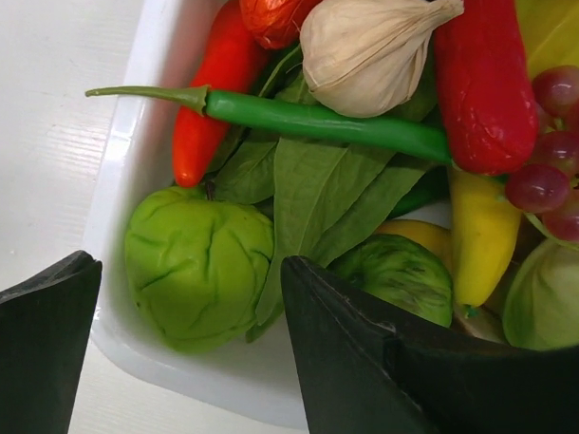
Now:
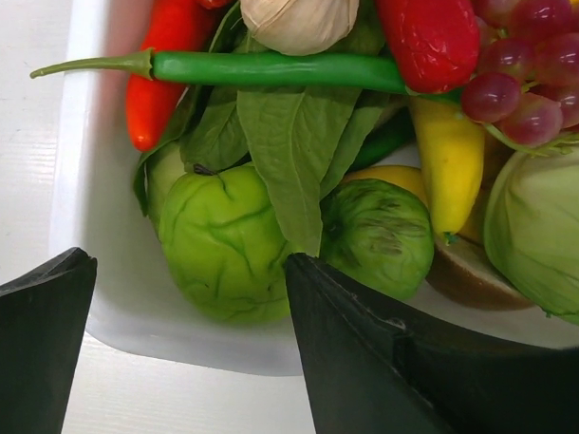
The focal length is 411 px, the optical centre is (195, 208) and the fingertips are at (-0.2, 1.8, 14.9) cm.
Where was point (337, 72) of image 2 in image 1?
[384, 135]
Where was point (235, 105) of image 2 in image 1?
[274, 148]
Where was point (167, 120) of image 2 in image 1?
[211, 158]
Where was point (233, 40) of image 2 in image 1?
[285, 81]
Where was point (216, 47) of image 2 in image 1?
[268, 89]
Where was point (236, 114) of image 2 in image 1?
[273, 156]
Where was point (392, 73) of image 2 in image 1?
[439, 144]
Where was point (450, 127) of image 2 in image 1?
[488, 202]
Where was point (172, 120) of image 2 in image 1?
[215, 157]
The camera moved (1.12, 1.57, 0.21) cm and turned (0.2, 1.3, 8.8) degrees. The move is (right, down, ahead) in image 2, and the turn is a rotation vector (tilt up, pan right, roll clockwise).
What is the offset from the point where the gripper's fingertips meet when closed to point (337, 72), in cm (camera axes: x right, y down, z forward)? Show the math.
In image 1: (384, 135)
Lens distortion: small
Corrected for the turn = (384, 135) rotated by (-0.2, -1.3, -8.8) degrees = (360, 110)
Shift in y = 110 - 72 = 38 px
Pixels from centre = 110 - 208 = -98 px
Depth = (focal length × move down - pixels from centre × move ahead) / shift = (411 × 1.57 - (-98) × 0.21) / 38 = (645.27 - (-20.58)) / 38 = 665.85 / 38 = 17.5 cm
Right of the camera = (x - centre x) × depth / focal length = (337 - 195) × 17.5 / 411 = 6.0 cm
Down from the camera = (y - centre y) × depth / focal length = (72 - 208) × 17.5 / 411 = -5.8 cm
Offset = (right, down, depth) - fingertips = (6.0, -5.8, 17.5) - (-0.2, 1.8, 14.9) = (6.2, -7.6, 2.6) cm
Would closing now pinch that exact spot? no
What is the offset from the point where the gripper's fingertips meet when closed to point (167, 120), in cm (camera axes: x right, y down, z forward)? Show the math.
In image 1: (211, 158)
Lens distortion: small
Corrected for the turn = (211, 158) rotated by (-0.2, -1.3, -8.8) degrees = (194, 158)
Shift in y = 158 - 120 = 38 px
Pixels from centre = 158 - 208 = -50 px
Depth = (focal length × move down - pixels from centre × move ahead) / shift = (411 × 1.57 - (-50) × 0.21) / 38 = (645.27 - (-10.5)) / 38 = 655.77 / 38 = 17.3 cm
Right of the camera = (x - centre x) × depth / focal length = (167 - 195) × 17.3 / 411 = -1.2 cm
Down from the camera = (y - centre y) × depth / focal length = (120 - 208) × 17.3 / 411 = -3.7 cm
Offset = (right, down, depth) - fingertips = (-1.2, -3.7, 17.3) - (-0.2, 1.8, 14.9) = (-1.0, -5.5, 2.4) cm
Would closing now pinch that exact spot? no
